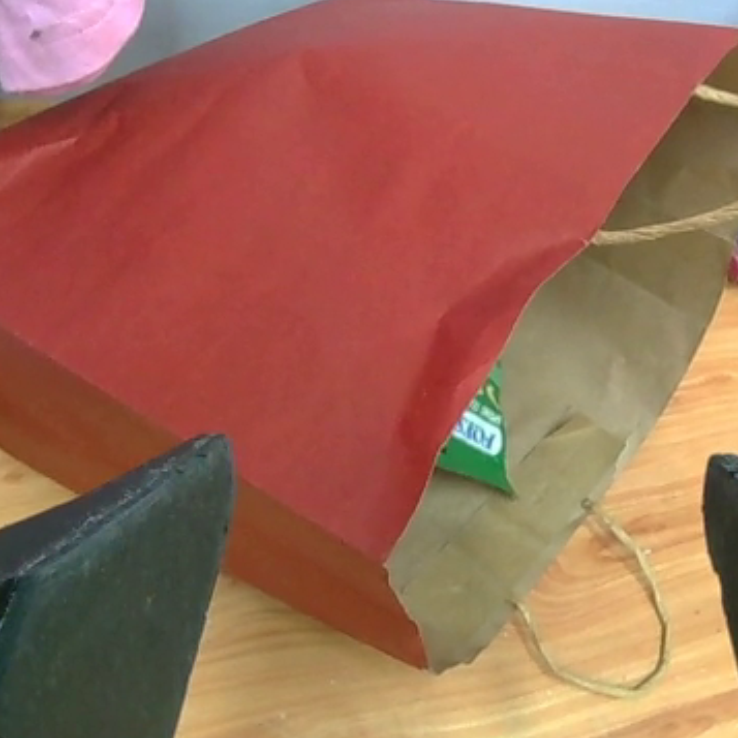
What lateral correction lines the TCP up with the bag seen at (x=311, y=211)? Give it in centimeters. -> 5.6 centimeters left
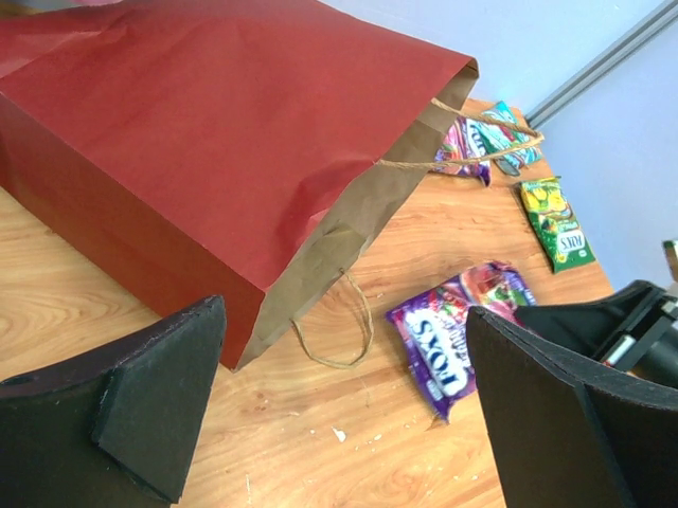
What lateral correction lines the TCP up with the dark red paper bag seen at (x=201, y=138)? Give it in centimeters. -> 9.3 centimeters left
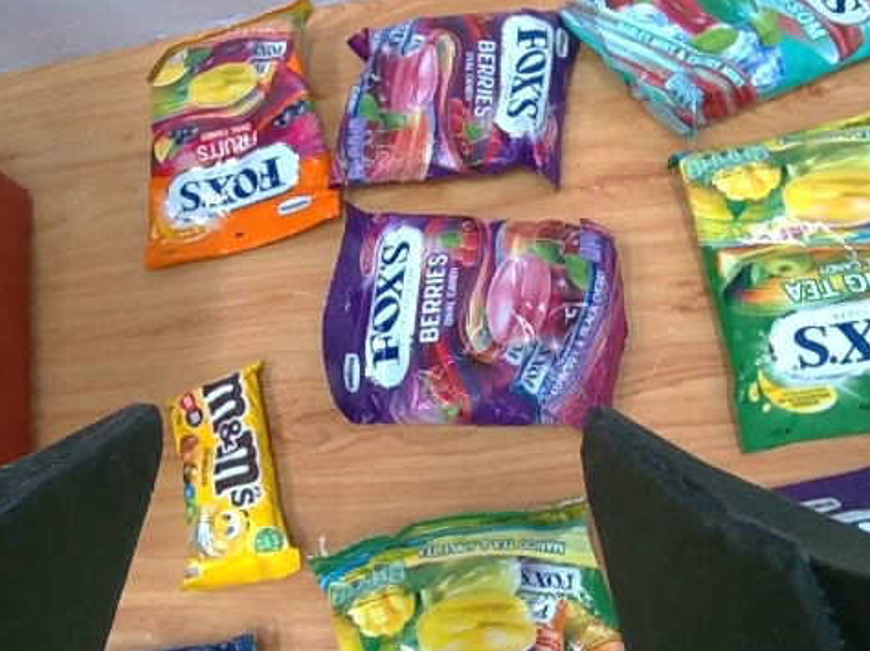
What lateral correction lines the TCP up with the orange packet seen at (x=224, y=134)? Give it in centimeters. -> 11.0 centimeters left
